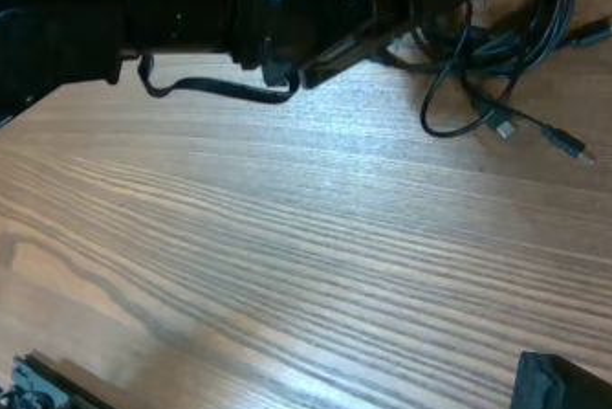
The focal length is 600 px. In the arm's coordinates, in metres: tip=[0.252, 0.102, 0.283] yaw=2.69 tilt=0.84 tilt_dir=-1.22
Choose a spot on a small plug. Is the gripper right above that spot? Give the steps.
Small plug: pixel (563, 140)
Spot straight below the gripper: (582, 279)
Offset right in the picture ≈ -0.005 m
Offset up in the picture ≈ 0.077 m
Picture right, in the arm's axes = (cos(yaw), sin(yaw)) = (cos(2.69), sin(2.69)) = (-0.900, 0.436)
Picture up, in the arm's axes = (-sin(yaw), cos(yaw)) = (-0.436, -0.900)
Move = offset right × picture right + offset up × picture up = -0.005 × (-0.900, 0.436) + 0.077 × (-0.436, -0.900) = (-0.029, -0.071) m
Goal = tip + move = (0.252, 0.102) + (-0.029, -0.071) = (0.223, 0.031) m
Length of the move = √((-0.029)² + (-0.071)²) = 0.077 m
Lined up (within 0.02 m)? 0.077 ≥ 0.02, so no
